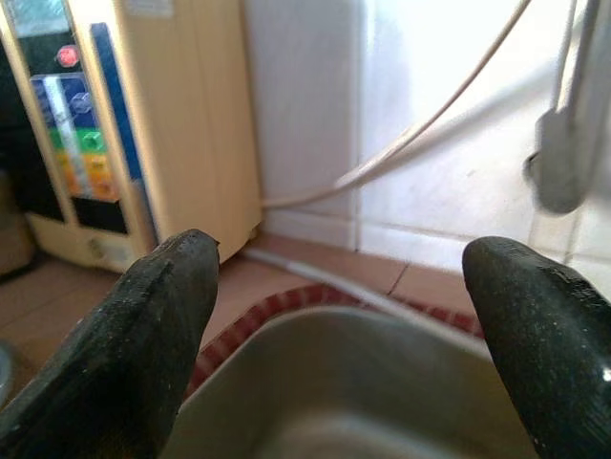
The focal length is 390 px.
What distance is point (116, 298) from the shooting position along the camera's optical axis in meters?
0.07

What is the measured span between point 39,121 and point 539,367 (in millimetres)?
381

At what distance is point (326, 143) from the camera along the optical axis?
392 millimetres

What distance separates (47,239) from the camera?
394 millimetres

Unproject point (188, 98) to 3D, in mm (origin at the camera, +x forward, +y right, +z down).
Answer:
(298, -91, -97)

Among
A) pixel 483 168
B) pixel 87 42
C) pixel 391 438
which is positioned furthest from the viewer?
pixel 391 438

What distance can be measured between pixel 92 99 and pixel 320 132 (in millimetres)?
206

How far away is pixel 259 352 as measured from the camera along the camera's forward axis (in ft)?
1.08

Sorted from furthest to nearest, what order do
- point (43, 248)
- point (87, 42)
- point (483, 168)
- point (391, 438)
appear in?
point (43, 248), point (391, 438), point (483, 168), point (87, 42)

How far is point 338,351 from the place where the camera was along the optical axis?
0.36m

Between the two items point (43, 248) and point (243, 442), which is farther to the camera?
point (43, 248)

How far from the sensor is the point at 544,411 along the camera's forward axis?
68 mm

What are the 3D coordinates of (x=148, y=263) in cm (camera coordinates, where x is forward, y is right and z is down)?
(7.6, -3.1, 0.8)

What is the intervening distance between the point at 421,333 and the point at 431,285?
62 mm

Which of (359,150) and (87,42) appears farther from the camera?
(359,150)

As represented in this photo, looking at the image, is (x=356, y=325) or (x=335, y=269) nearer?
(x=356, y=325)

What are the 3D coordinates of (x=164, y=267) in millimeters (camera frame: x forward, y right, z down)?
(74, -27, 9)

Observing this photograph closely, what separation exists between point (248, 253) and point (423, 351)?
8.03 inches

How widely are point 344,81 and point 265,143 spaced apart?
0.376 feet

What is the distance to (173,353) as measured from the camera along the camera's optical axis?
7.1cm

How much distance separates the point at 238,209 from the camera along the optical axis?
0.38m

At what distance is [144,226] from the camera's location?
313 millimetres

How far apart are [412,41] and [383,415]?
344 millimetres
